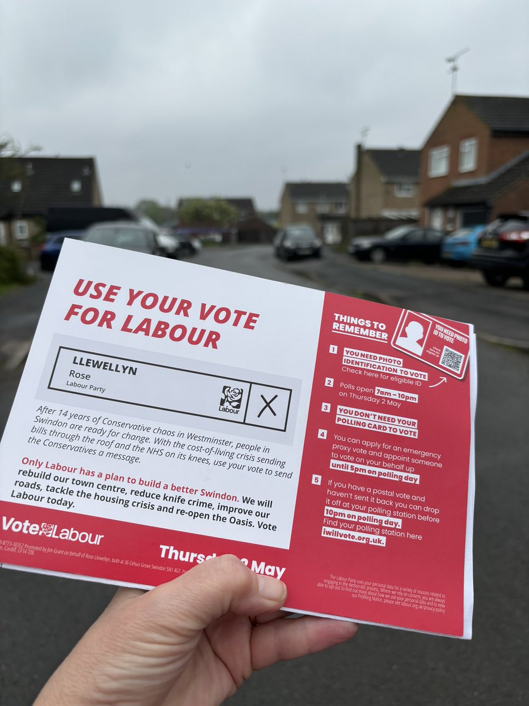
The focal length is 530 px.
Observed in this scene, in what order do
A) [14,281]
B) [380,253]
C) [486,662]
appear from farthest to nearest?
[380,253], [14,281], [486,662]

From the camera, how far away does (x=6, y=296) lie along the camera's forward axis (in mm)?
14617

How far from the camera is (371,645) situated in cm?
268

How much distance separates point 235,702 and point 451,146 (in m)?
31.1

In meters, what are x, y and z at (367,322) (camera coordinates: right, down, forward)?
(0.27, -0.08, 1.40)

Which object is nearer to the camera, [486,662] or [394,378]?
[394,378]

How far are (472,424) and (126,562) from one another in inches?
36.2

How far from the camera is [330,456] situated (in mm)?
1298

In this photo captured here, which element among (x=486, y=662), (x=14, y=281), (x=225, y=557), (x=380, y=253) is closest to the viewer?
(x=225, y=557)

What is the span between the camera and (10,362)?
769 centimetres

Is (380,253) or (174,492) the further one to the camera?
(380,253)

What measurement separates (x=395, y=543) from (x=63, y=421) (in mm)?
845

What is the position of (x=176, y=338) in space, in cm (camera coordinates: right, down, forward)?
(-22, -4, 131)

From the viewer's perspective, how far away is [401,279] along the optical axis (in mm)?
16562

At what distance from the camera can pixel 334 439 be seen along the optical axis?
131 cm

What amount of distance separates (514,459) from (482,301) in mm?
8297

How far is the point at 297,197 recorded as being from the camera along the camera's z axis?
7525cm

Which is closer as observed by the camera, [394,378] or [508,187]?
[394,378]

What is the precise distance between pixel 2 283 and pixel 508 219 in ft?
49.0

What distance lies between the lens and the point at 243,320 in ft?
4.35

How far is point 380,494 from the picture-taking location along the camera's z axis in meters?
1.29

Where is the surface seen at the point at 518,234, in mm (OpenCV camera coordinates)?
(5915, -2756, 12266)

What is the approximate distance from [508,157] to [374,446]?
29.0 meters
